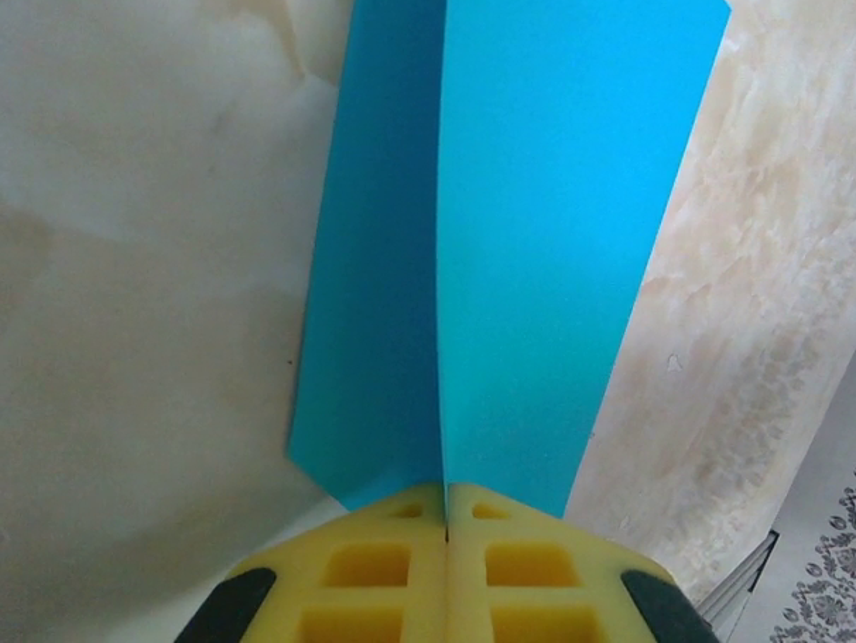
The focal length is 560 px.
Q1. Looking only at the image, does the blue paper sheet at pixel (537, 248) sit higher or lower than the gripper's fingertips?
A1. The blue paper sheet at pixel (537, 248) is higher in the image.

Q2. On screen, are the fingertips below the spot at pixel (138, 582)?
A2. No.

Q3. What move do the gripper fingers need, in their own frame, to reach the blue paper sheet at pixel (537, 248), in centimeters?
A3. Move the gripper 1.7 cm right, 3.6 cm up and 3.1 cm forward.

